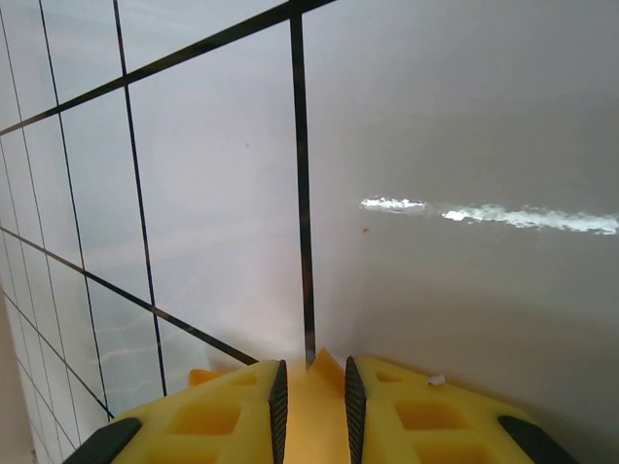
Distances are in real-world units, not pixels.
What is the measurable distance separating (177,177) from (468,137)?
10.6 centimetres

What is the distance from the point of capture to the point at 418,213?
0.251 feet

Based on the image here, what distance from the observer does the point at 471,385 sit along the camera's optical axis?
74mm

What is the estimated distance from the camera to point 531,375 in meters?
0.066

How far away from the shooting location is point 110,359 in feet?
0.777

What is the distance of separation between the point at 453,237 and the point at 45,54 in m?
0.260

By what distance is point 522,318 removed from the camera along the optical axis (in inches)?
2.59

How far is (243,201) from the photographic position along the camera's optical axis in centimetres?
11.5

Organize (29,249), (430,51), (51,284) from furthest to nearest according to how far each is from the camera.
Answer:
(29,249) > (51,284) > (430,51)

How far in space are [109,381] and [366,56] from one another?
0.257 m

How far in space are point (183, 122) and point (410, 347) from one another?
4.03 inches

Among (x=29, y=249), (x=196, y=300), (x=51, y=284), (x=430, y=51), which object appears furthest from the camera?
(x=29, y=249)

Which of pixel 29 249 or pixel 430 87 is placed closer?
pixel 430 87

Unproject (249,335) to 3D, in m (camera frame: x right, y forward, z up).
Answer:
(-0.019, 0.124, -0.034)

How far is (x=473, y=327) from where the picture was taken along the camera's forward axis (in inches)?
2.84

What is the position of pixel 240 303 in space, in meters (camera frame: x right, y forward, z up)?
(-0.022, 0.125, -0.023)

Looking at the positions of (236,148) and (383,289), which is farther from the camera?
(236,148)

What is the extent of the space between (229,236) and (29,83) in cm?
23.5

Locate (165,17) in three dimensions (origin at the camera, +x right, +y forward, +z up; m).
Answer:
(-0.048, 0.128, 0.072)

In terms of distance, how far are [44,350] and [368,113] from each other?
0.449 meters

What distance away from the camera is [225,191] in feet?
0.396

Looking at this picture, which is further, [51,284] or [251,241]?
[51,284]

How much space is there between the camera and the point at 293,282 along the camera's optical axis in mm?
105
